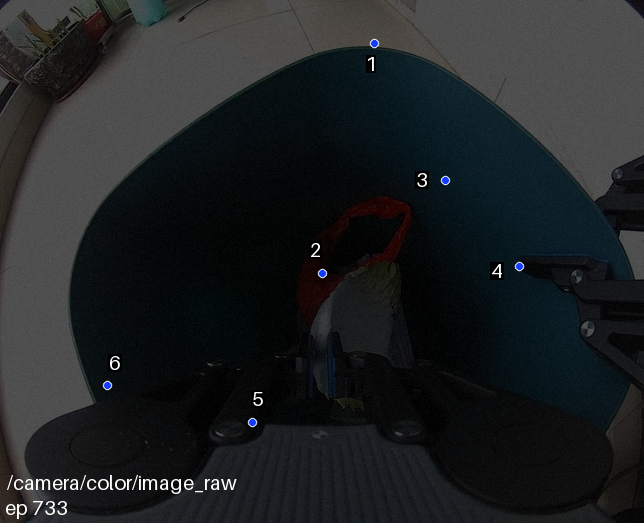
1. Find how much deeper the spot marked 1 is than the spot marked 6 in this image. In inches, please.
17.4
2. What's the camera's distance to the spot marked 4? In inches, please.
5.8
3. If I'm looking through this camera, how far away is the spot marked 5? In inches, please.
2.4
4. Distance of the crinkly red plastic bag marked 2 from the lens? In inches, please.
10.3
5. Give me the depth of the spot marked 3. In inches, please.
7.0
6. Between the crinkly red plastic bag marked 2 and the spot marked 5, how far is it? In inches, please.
8.0
